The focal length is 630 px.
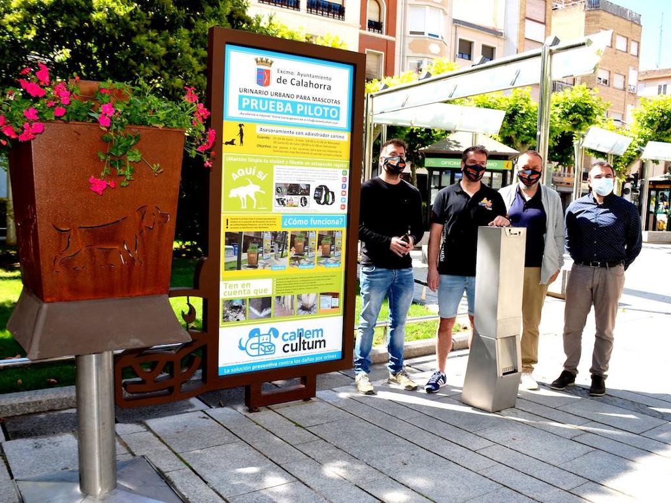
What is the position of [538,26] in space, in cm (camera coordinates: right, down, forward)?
(1450, -1607, 4504)

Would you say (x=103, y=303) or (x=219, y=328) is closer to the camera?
(x=103, y=303)

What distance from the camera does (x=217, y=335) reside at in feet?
14.1

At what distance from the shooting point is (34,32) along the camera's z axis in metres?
10.8

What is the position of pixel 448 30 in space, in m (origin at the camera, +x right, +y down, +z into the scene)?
(6.66, -13.05, 37.12)

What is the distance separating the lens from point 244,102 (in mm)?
4191

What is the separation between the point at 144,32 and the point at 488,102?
20145mm

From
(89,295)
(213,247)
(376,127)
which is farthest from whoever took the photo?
(376,127)

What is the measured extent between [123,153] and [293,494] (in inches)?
76.5

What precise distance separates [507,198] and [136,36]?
7.75 meters

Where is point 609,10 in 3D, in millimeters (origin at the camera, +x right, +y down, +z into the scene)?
(23427, -20622, 54018)

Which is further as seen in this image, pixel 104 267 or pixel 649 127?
pixel 649 127

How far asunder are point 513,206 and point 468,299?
2.96 feet

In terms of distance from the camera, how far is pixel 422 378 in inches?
217

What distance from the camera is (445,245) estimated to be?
509 centimetres

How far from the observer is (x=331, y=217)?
4.72 metres

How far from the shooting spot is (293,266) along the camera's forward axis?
4588 mm

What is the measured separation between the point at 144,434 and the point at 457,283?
104 inches

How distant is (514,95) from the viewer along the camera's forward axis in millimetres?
29138

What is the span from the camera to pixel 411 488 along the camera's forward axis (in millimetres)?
3416

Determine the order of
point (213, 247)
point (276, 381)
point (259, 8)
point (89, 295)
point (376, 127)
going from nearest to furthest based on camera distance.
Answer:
1. point (89, 295)
2. point (213, 247)
3. point (276, 381)
4. point (376, 127)
5. point (259, 8)

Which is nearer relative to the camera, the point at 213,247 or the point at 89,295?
the point at 89,295

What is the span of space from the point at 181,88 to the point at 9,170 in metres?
8.73
